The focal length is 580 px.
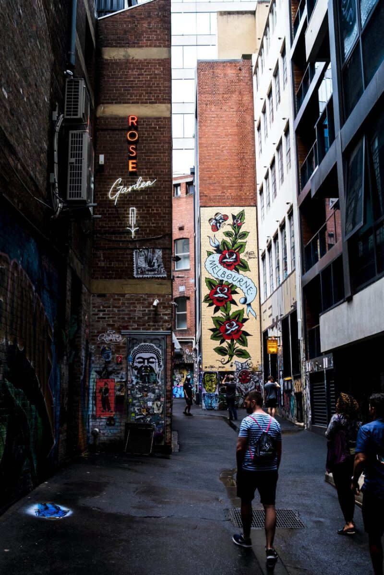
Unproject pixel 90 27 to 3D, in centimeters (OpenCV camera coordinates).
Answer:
(-230, -588, 1316)

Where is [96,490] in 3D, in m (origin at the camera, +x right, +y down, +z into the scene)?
(-1.34, 2.85, 8.20)

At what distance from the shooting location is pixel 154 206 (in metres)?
13.6

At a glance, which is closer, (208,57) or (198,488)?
(198,488)

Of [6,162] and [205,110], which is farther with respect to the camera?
[205,110]

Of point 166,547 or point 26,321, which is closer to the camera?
point 166,547

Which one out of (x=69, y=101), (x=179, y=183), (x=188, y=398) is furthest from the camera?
(x=179, y=183)

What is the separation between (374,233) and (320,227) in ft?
25.5

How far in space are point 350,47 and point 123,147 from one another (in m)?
5.57

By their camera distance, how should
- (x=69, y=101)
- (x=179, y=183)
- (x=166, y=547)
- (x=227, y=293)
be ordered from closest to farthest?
(x=166, y=547)
(x=69, y=101)
(x=227, y=293)
(x=179, y=183)

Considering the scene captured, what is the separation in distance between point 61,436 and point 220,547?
4436mm

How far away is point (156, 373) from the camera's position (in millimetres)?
12852

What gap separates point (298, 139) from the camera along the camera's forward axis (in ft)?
64.7

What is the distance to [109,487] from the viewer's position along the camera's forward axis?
8.47 m

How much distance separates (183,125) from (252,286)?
23.1 meters

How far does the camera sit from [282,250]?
76.1ft

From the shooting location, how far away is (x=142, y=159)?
1379 centimetres

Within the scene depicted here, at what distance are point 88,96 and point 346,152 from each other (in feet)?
19.1

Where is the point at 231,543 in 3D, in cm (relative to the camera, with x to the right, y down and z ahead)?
(41, 271, 618)

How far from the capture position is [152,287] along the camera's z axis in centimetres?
1327

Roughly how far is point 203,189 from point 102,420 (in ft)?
67.3

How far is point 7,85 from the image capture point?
7121mm

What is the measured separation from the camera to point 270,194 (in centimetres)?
2619
